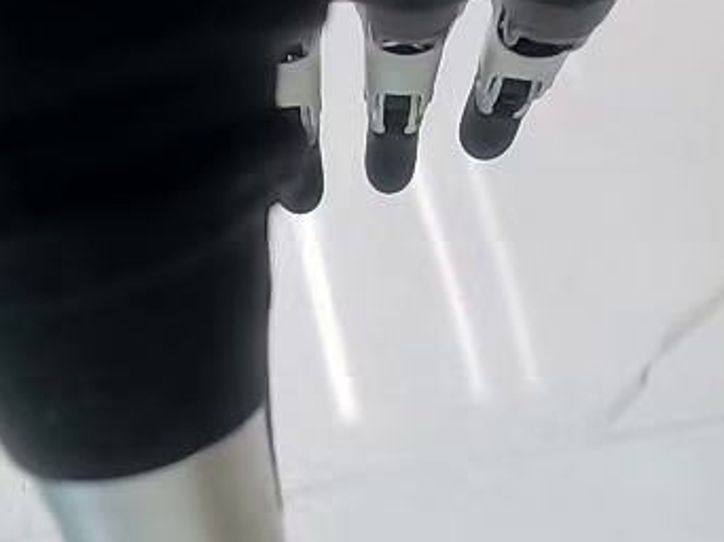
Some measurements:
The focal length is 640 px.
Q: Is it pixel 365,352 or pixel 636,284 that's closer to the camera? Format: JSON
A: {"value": "pixel 636,284"}
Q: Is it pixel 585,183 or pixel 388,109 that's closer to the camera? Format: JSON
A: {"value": "pixel 388,109"}
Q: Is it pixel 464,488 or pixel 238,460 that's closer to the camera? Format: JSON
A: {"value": "pixel 238,460"}
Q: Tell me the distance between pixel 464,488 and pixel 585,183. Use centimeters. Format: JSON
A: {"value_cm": 30.3}
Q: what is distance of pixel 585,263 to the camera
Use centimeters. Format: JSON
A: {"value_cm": 59.2}
